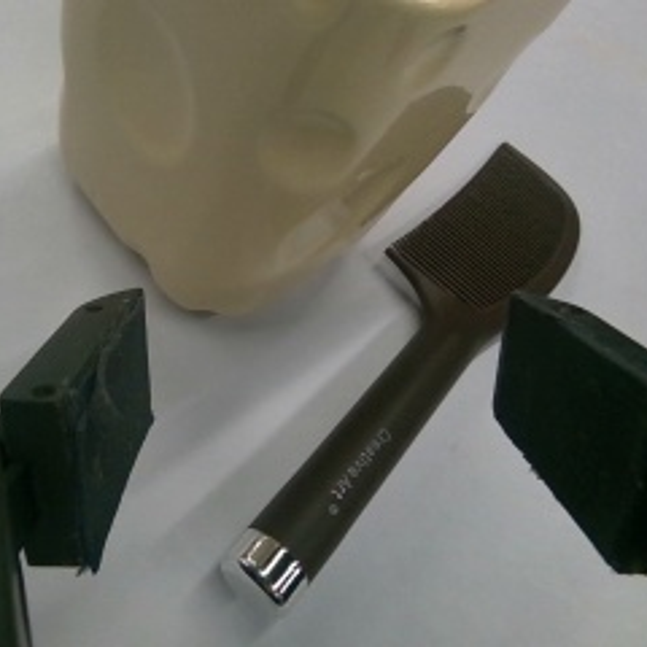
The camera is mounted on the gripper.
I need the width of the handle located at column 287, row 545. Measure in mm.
18 mm
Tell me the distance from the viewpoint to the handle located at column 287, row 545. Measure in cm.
13.0 cm
